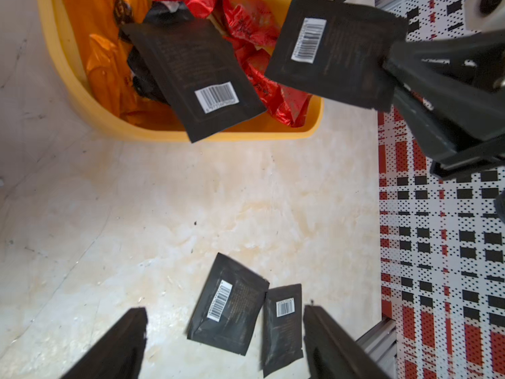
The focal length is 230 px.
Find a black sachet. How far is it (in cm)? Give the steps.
Pixel: (335, 59)
Opposite edges: (280, 34), (383, 61)
Size in pixels = sqrt((383 - 280)^2 + (61 - 34)^2) = 106 px
True size ≈ 7.7 cm
Depth = focal length * true size / size in pixels = 230 * 7.7 / 106 = 16.7 cm
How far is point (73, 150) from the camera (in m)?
0.164
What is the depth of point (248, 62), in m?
0.216
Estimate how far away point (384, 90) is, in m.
0.159
